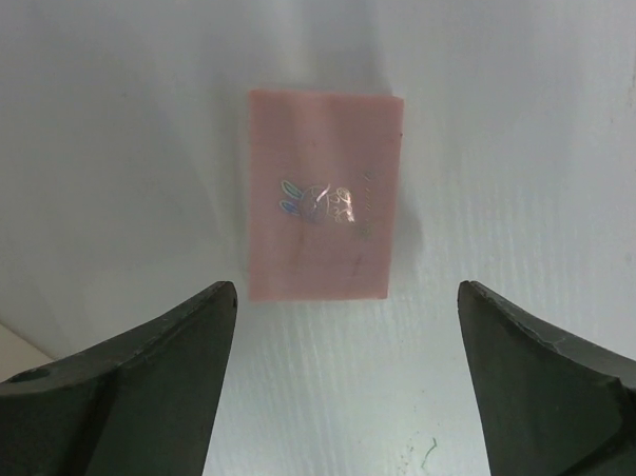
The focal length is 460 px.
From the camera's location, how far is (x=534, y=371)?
86 mm

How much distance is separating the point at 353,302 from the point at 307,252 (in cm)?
3.0

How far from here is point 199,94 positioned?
0.156 m

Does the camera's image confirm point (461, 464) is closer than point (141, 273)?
No

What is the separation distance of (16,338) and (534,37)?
0.219 meters

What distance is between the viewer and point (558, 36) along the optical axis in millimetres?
163

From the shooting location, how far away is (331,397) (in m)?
0.194

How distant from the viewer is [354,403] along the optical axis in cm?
19.6

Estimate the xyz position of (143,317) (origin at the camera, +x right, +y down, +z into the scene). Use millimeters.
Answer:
(-65, 30, 176)

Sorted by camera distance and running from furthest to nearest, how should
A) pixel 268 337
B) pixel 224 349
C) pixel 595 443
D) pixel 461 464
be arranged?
1. pixel 461 464
2. pixel 268 337
3. pixel 224 349
4. pixel 595 443

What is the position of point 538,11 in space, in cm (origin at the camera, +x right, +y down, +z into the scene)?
(8.0, -8.3, 15.9)

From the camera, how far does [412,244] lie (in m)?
0.179

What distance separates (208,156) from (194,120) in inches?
0.50

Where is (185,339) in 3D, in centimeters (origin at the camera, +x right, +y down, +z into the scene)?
(-3.0, 2.3, 10.5)

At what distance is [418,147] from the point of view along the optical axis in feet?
0.553

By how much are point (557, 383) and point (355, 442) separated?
143 mm

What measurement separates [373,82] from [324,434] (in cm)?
14.7

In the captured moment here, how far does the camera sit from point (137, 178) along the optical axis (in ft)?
0.531

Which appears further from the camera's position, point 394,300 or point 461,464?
point 461,464

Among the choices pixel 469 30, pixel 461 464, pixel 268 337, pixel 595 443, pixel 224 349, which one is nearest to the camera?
pixel 595 443

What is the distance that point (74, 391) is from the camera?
0.217 feet

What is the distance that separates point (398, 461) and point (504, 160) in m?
0.142

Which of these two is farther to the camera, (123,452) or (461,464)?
(461,464)
